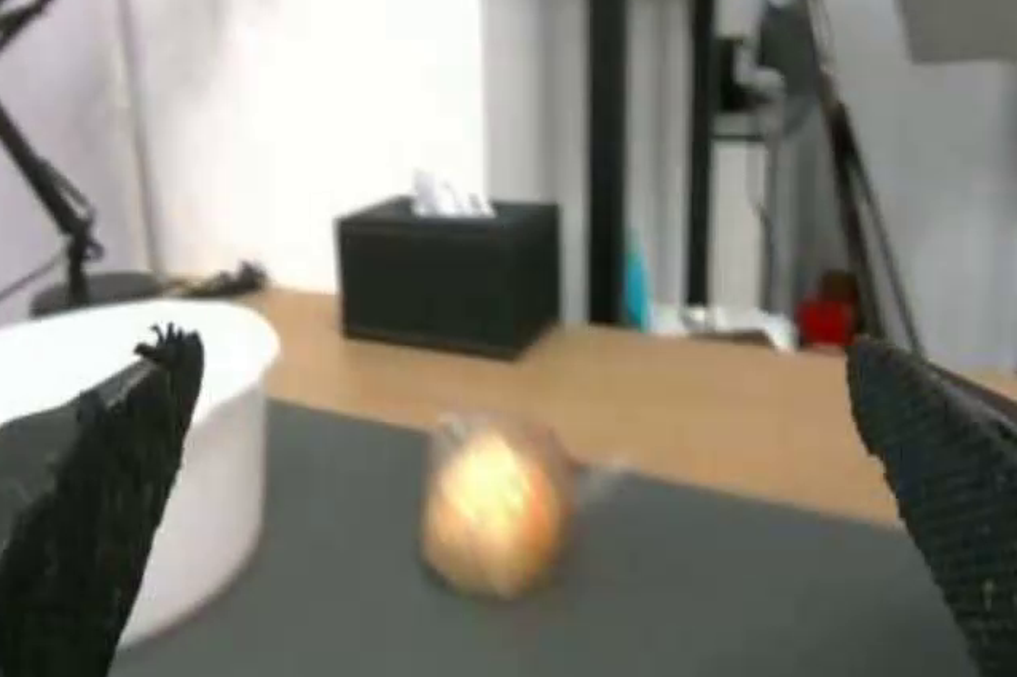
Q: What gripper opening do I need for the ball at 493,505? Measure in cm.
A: 8.2
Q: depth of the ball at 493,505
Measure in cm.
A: 41.5
